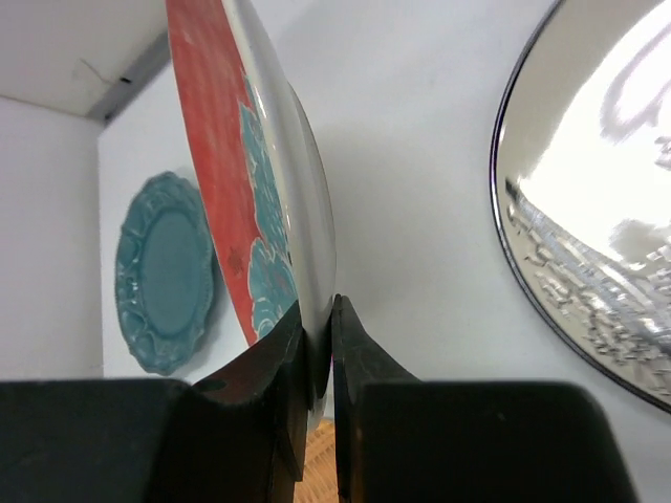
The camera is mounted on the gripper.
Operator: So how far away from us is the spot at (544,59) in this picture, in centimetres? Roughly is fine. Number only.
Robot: 19
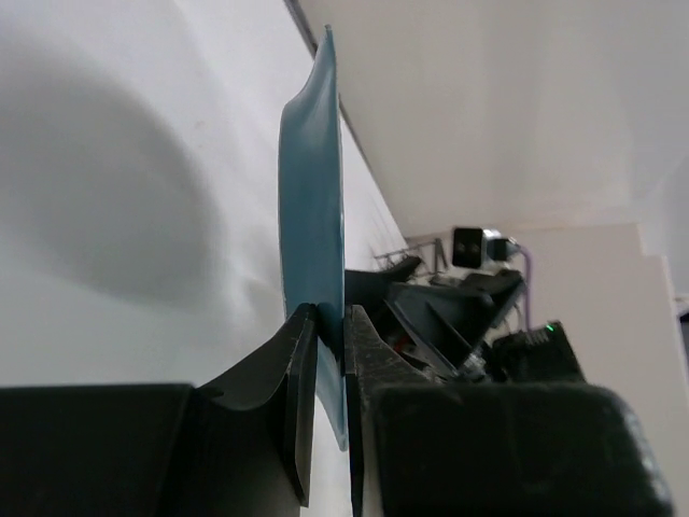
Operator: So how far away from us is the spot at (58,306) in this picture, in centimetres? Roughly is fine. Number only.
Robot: 20
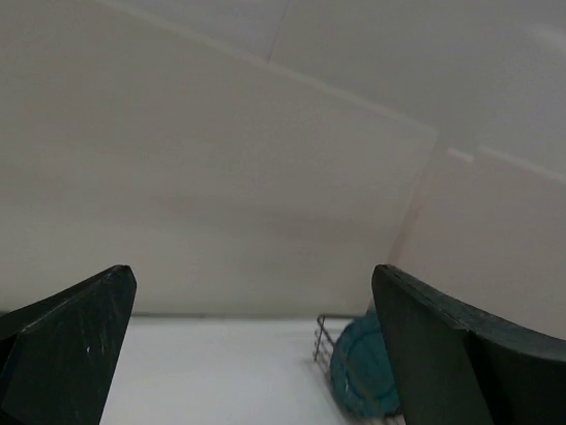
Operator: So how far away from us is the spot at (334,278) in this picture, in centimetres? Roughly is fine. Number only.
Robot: 109
